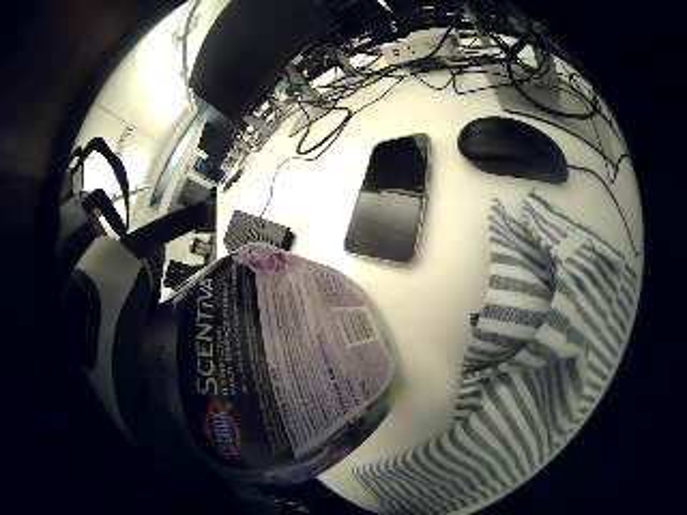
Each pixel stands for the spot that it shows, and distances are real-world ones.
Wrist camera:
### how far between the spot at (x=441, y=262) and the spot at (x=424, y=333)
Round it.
That's roughly 5 centimetres.

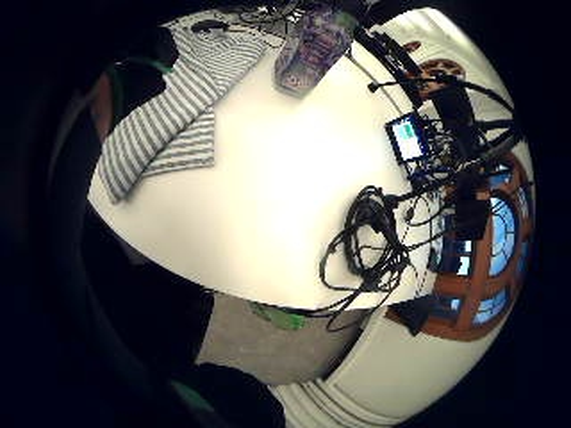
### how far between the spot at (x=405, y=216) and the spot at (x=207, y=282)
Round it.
That's roughly 47 centimetres.

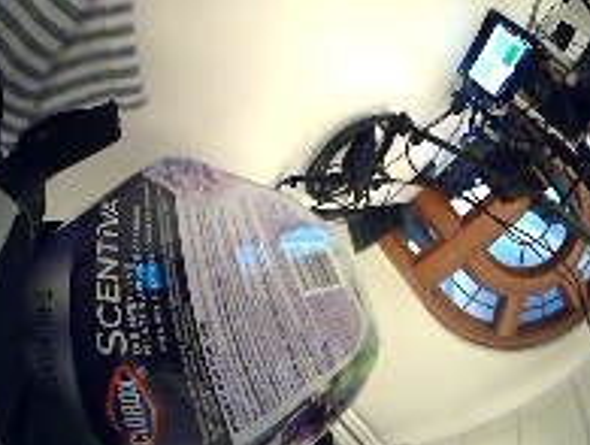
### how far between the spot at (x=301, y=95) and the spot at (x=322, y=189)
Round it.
That's roughly 20 centimetres.

